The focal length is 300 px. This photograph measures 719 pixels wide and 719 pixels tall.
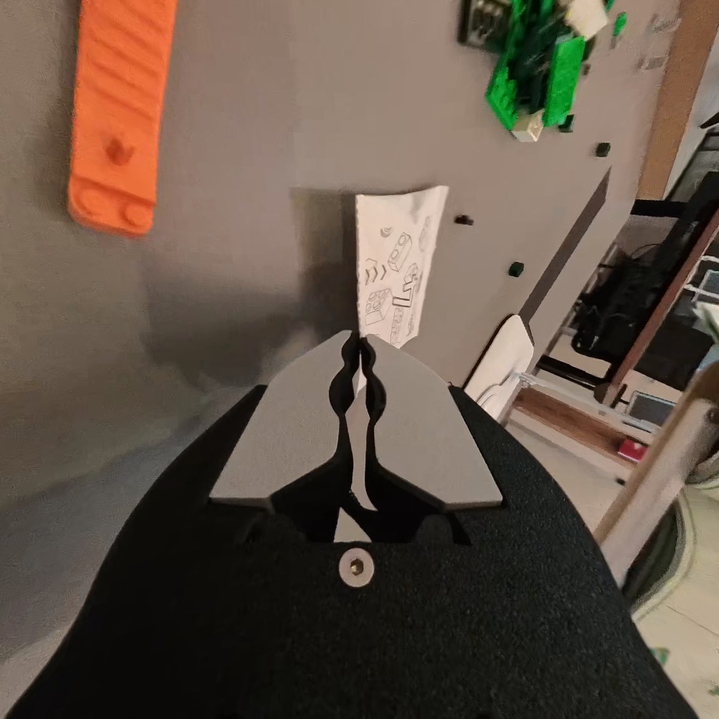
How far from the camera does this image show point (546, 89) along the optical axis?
0.519 ft

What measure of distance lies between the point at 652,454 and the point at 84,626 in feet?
1.200

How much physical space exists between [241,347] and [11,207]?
0.232 feet

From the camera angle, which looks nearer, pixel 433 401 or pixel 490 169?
pixel 433 401

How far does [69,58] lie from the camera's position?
0.219ft

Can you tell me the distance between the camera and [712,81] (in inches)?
13.16

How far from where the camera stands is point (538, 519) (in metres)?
0.060

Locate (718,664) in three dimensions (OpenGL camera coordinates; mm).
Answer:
(252, -214, -212)

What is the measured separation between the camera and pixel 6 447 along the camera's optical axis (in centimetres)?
8.8

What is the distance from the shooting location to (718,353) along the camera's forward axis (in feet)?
8.035

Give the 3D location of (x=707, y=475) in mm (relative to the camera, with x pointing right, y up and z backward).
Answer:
(253, -84, -219)

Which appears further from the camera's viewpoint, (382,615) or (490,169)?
(490,169)

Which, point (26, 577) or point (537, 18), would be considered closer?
point (26, 577)

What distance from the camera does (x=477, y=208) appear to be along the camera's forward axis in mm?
194

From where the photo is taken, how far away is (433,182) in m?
0.158

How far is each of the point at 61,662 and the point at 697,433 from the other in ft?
1.202

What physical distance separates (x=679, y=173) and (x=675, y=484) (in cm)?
45.8
